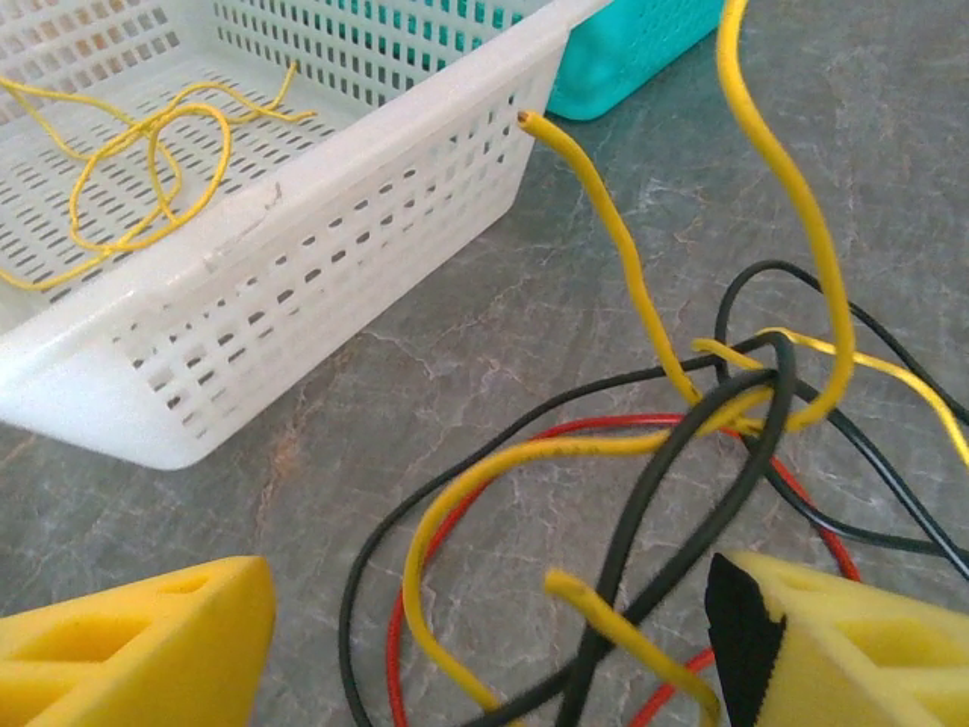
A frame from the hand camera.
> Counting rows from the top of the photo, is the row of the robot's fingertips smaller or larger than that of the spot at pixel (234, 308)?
Larger.
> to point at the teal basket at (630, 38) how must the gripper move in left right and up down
2.7 inches right; 3.5 inches up.
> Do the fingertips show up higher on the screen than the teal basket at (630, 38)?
No.
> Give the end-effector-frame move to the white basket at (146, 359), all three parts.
3.4 inches left; 0.3 inches up; 2.5 inches forward.
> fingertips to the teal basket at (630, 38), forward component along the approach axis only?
Approximately 10.3 inches.
